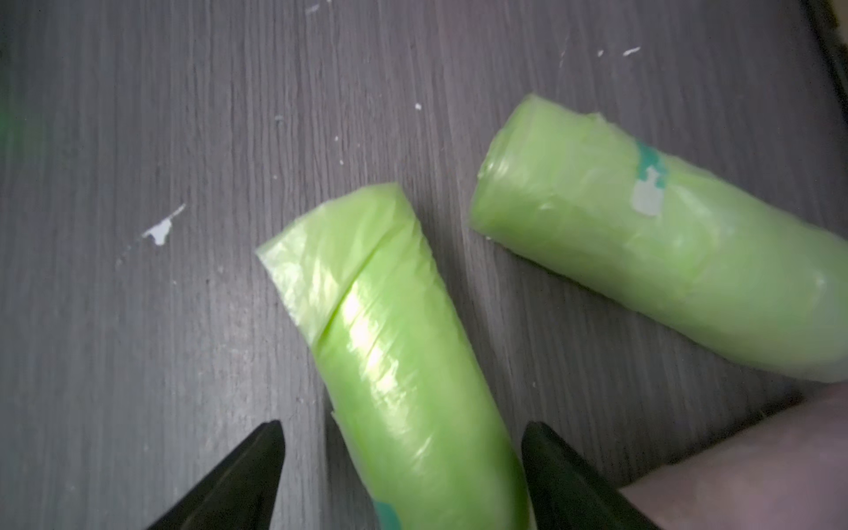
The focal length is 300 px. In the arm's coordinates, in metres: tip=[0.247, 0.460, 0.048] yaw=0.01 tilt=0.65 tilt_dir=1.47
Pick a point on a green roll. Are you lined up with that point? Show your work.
Green roll: at (390, 331)
Going straight down, the gripper lands at: (410, 436)
Error right in the image: about -0.008 m
Error up in the image: about 0.032 m
Image right, in the arm's axes = (cos(yaw), sin(yaw)) = (cos(0.01), sin(0.01)) = (1.000, 0.010)
Image up, in the arm's axes = (-sin(yaw), cos(yaw)) = (-0.010, 1.000)
Move = error right * image right + error up * image up = -0.008 * (1.000, 0.010) + 0.032 * (-0.010, 1.000) = (-0.008, 0.032) m
Goal = tip + move = (0.247, 0.460) + (-0.008, 0.032) = (0.239, 0.492) m
Distance to move = sqrt((-0.008)^2 + 0.032^2) = 0.033 m
Lined up (within 0.02 m)? 0.033 >= 0.02, so no
